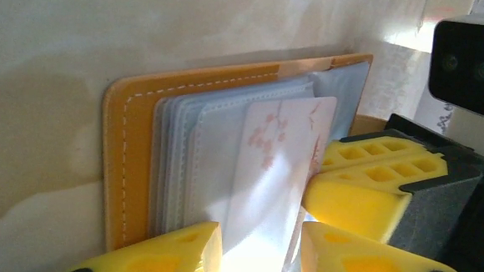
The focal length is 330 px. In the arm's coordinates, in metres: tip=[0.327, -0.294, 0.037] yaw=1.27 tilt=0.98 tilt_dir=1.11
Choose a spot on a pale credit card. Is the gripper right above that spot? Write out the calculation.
Pale credit card: at (282, 157)
Going straight down, the gripper lands at: (228, 220)
Gap right in the picture: about 0.026 m
Gap up in the picture: about 0.008 m
Picture right, in the arm's axes = (cos(yaw), sin(yaw)) = (cos(1.27), sin(1.27)) = (0.296, 0.955)
Picture up, in the arm's axes = (-sin(yaw), cos(yaw)) = (-0.955, 0.296)
Move = gap right * picture right + gap up * picture up = 0.026 * (0.296, 0.955) + 0.008 * (-0.955, 0.296) = (0.000, 0.027) m
Goal = tip + move = (0.327, -0.294) + (0.000, 0.027) = (0.327, -0.267) m
Length of the move = sqrt(0.000^2 + 0.027^2) = 0.027 m
Lined up (within 0.02 m)? 0.027 >= 0.02, so no
